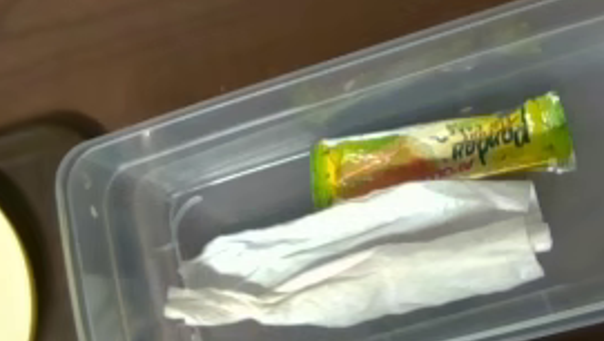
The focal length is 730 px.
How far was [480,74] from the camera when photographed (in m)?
0.39

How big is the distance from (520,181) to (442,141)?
0.04 meters

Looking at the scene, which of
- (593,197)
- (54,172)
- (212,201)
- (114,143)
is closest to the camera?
(114,143)

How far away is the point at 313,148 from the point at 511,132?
0.332 feet

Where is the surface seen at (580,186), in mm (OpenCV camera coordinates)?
(143, 8, 383)

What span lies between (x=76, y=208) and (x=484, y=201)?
7.83 inches

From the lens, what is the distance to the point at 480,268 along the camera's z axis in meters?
0.36

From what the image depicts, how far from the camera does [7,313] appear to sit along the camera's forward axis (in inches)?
17.18

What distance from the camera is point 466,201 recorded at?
36.4 cm

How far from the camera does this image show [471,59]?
0.37 metres

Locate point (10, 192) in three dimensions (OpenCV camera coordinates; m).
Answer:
(-0.189, 0.014, 0.454)

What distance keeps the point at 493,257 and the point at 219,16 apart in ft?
0.71

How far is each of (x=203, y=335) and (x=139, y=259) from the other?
0.185ft

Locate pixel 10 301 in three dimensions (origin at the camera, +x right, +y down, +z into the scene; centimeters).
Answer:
(-18.2, 8.2, 43.7)

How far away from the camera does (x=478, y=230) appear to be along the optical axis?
0.36 metres

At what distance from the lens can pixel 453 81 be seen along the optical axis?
0.39 m

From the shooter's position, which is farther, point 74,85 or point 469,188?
point 74,85

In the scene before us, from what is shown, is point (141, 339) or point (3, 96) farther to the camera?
point (3, 96)

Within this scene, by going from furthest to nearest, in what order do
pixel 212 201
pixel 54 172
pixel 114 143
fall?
pixel 54 172, pixel 212 201, pixel 114 143

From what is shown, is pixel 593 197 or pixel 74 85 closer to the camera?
pixel 593 197

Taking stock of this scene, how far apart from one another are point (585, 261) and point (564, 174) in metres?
0.04

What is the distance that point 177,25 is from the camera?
1.479 ft

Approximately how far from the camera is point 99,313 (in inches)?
13.88
